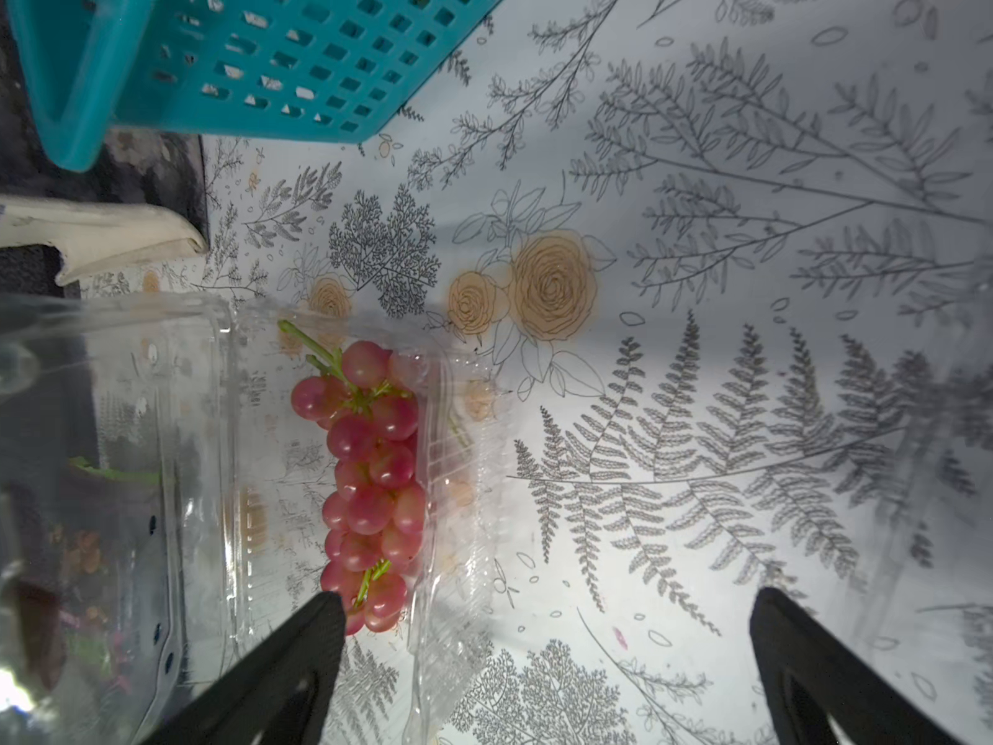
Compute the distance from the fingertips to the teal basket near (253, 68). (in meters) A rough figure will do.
0.18

